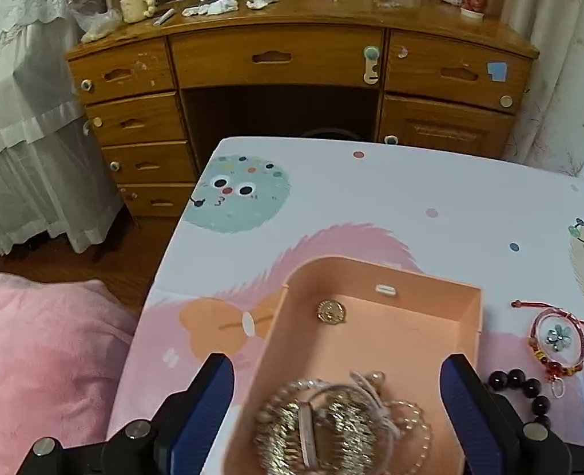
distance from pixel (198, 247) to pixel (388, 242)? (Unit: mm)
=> Going straight from pixel (198, 247) to pixel (388, 242) covers 173 millimetres.
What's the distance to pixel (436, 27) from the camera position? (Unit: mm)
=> Looking through the camera, pixel (436, 27) is about 598 millimetres away.
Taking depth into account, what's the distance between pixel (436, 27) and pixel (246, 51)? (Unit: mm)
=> A straight line from pixel (436, 27) to pixel (246, 51) would be 416 millimetres long.
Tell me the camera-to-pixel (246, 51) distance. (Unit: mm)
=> The range from the camera to pixel (246, 51) is 718 millimetres.
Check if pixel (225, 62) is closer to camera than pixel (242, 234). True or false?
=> false
